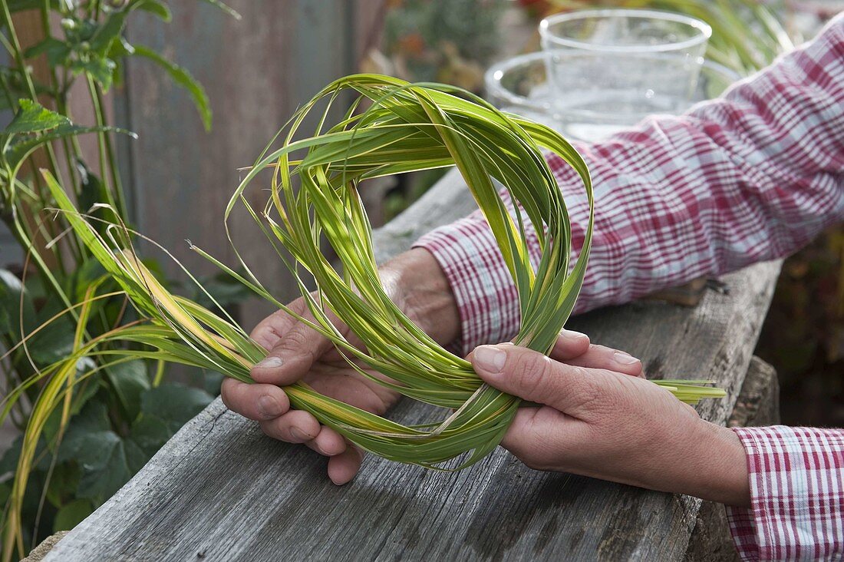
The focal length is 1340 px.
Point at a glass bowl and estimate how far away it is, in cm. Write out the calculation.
Pixel: (589, 112)
Opposite edges: (488, 94), (736, 80)
Size in the image = √((736 - 488)² + (94 - 80)²) = 248 px
Real size ≈ 21.1 cm
Depth = focal length · real size / size in the image = 1340 · 21.1 / 248 = 114.0 cm
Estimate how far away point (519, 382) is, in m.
0.691
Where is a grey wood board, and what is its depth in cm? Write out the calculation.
Pixel: (412, 501)
Opposite edges: (52, 557), (741, 385)
Size in the image = √((741 - 52)² + (557 - 385)²) = 710 px
Real size ≈ 37.8 cm
Depth = focal length · real size / size in the image = 1340 · 37.8 / 710 = 71.3 cm
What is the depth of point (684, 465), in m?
0.712
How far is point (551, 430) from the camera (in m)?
0.699
